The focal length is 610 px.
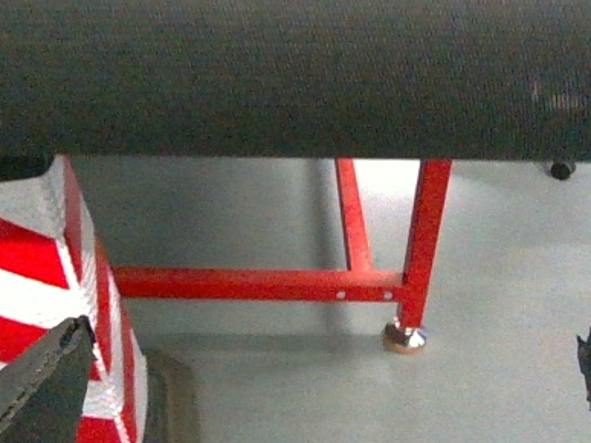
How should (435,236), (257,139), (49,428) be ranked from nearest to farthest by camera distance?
(49,428) < (257,139) < (435,236)

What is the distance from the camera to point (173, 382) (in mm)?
1040

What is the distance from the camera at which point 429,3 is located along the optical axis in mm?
203

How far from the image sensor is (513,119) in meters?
0.223

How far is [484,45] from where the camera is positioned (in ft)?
0.668

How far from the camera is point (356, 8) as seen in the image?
202 millimetres

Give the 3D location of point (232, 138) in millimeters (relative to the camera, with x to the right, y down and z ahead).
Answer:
(-24, -32, 232)

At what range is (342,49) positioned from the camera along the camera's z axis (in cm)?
20.3

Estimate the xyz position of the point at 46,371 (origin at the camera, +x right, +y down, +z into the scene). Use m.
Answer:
(-0.035, 0.021, 0.086)

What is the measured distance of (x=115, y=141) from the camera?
235 millimetres

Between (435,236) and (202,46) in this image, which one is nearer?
(202,46)

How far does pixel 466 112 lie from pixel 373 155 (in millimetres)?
37

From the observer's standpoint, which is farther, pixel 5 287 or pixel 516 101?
pixel 5 287

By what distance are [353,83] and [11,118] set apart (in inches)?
4.97

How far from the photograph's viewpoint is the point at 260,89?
0.695 feet

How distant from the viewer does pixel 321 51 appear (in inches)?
8.00

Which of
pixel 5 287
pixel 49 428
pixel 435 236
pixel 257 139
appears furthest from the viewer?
pixel 435 236

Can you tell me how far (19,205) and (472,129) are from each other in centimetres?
53.2

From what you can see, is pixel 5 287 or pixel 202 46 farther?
pixel 5 287

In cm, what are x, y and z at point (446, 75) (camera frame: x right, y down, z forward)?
(5.1, -5.0, 20.9)

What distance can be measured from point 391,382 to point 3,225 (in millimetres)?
723

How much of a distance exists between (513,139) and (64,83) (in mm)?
165
